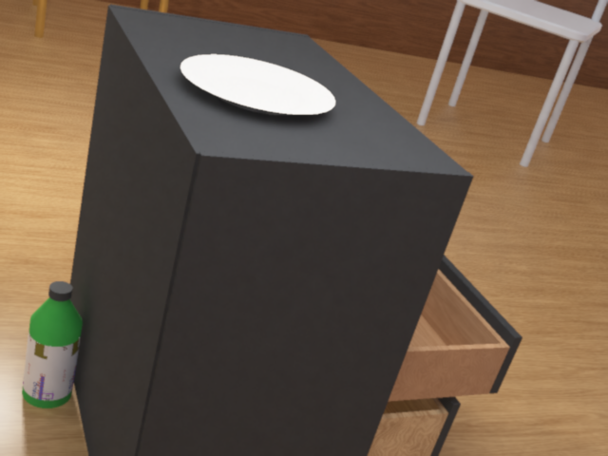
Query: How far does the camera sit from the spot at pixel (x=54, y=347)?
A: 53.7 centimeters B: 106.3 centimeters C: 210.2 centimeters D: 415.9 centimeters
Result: B
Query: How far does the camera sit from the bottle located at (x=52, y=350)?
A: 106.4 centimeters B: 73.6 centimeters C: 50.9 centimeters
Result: A
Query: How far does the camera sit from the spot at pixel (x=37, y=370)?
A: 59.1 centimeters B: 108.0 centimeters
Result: B
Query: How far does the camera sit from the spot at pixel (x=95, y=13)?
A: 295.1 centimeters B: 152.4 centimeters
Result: A
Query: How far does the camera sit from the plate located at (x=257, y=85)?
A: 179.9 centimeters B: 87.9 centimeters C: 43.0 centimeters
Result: B
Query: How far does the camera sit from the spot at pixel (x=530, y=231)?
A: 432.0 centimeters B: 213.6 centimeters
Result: B
